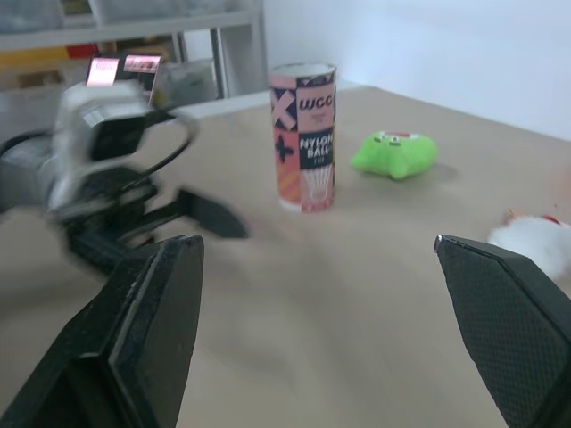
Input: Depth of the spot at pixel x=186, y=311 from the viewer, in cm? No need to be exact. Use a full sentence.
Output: From the viewpoint of this photo, the spot at pixel x=186, y=311 is 8 centimeters away.
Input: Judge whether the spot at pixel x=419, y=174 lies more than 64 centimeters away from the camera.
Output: no
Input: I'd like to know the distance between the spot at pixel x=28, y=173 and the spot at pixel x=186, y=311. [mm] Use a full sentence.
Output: In the real scene, the spot at pixel x=28, y=173 and the spot at pixel x=186, y=311 are separated by 245 millimeters, point to point.
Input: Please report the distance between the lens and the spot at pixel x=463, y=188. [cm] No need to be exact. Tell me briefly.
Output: The depth of the spot at pixel x=463, y=188 is 40 centimeters.
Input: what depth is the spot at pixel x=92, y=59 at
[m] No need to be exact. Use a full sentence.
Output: The distance between the lens and the spot at pixel x=92, y=59 is 1.02 meters.
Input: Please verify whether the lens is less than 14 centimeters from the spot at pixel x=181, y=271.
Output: yes
